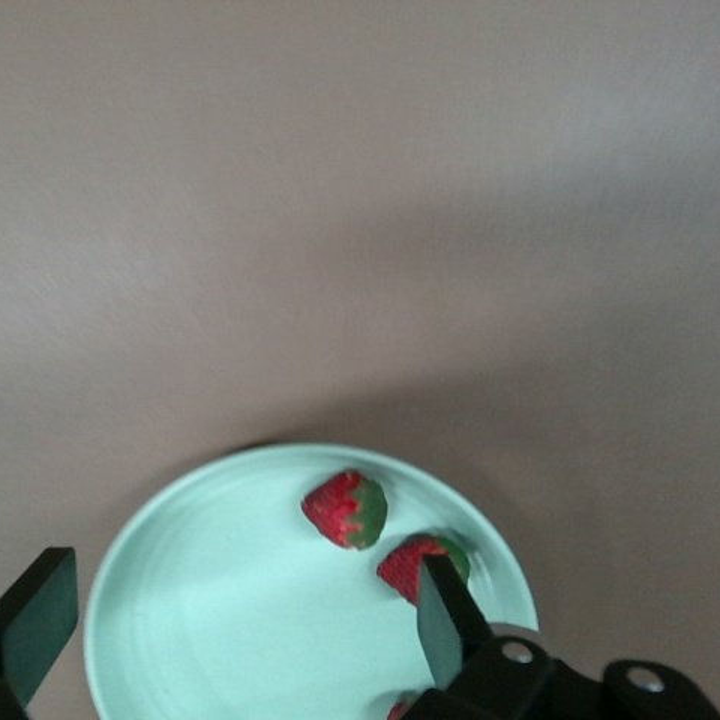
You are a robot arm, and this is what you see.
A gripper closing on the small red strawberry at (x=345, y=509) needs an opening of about 3.2 cm.
